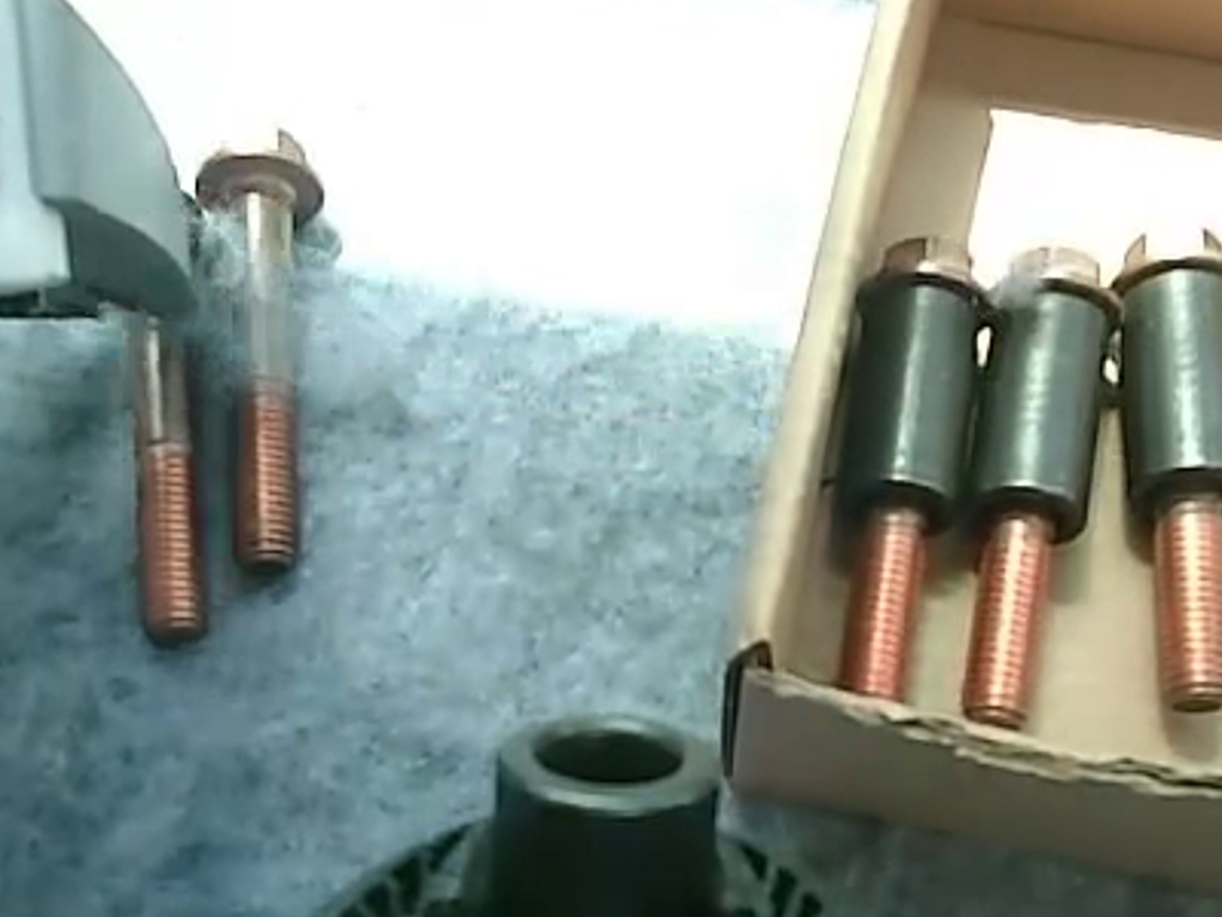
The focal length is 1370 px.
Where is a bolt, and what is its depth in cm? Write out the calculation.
Position in the image: (264, 178)
Edge pixels: (254, 144), (299, 548)
Span in pixels = sqrt((299 - 254)^2 + (548 - 144)^2) = 406 px
Real span ≈ 6.6 cm
Depth = focal length * real span / span in pixels = 1370 * 6.6 / 406 = 22.3 cm
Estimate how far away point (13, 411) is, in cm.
21.7
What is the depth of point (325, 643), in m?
0.20
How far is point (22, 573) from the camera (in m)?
0.21
